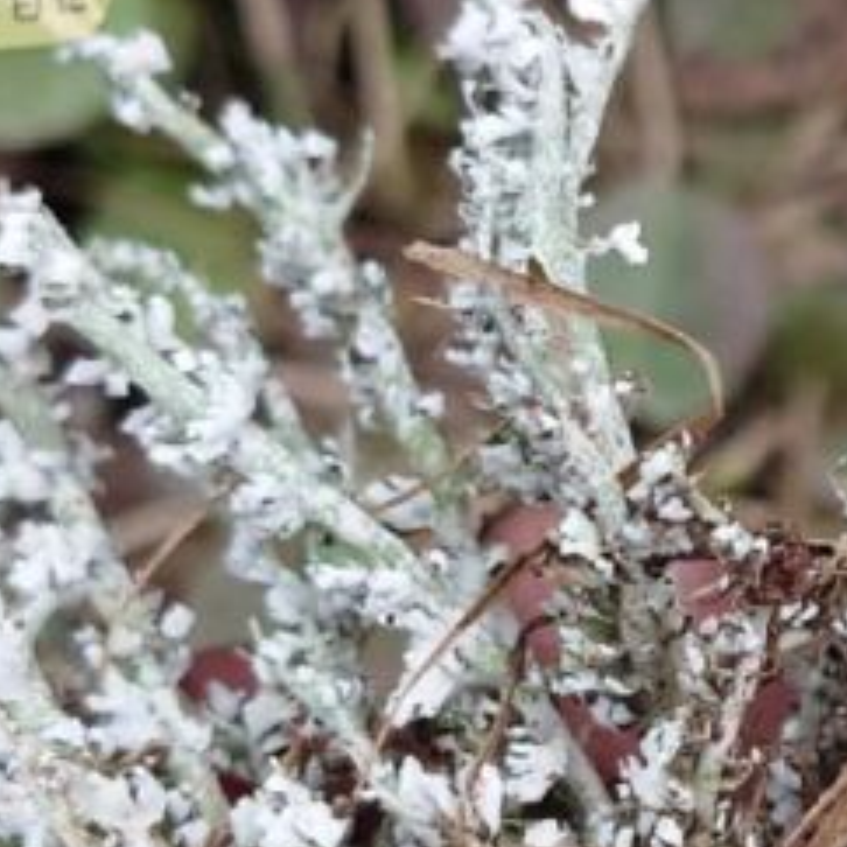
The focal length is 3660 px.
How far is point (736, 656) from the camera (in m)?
0.219
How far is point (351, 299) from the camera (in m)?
0.232
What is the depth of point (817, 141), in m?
0.332
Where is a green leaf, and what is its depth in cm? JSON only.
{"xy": [684, 292], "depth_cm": 30.7}
